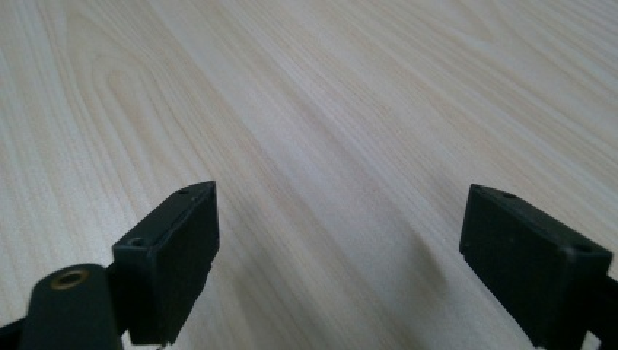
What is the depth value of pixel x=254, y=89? The depth is 5.9 inches.
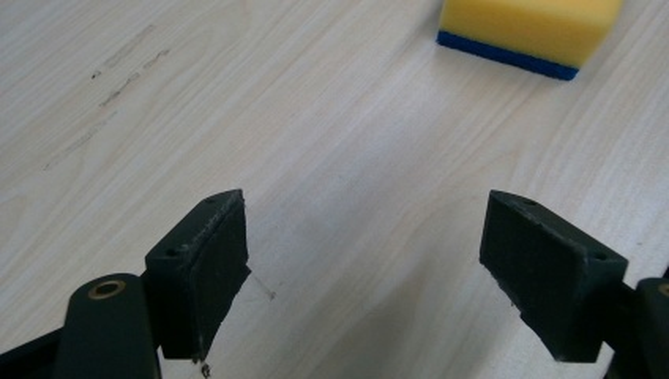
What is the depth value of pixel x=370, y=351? The depth is 5.3 inches.
